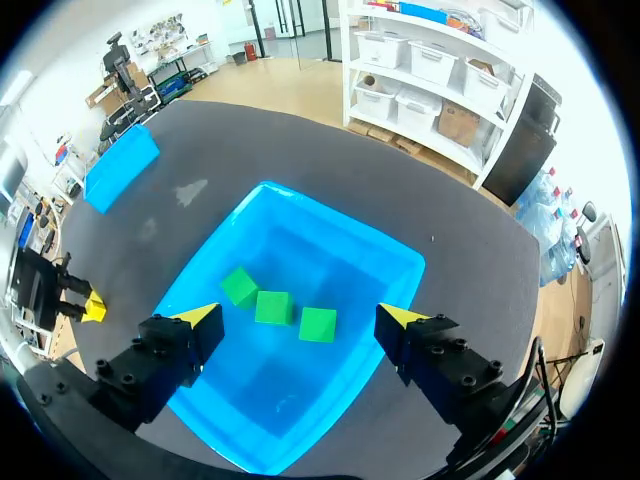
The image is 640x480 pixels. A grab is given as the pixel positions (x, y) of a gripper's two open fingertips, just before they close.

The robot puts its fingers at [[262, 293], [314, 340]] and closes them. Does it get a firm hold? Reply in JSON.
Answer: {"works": false, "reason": "blocked"}

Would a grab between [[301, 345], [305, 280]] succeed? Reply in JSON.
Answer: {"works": false, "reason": "blocked"}

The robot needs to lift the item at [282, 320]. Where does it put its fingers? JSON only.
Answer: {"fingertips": [[275, 344], [282, 279]]}

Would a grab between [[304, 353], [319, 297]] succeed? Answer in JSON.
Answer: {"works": true}

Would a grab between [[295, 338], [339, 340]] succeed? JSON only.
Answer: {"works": true}

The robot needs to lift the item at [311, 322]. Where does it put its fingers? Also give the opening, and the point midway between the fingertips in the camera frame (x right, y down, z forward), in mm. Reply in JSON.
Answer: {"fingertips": [[317, 348], [319, 304]], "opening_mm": 43, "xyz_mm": [11, 89, 188]}

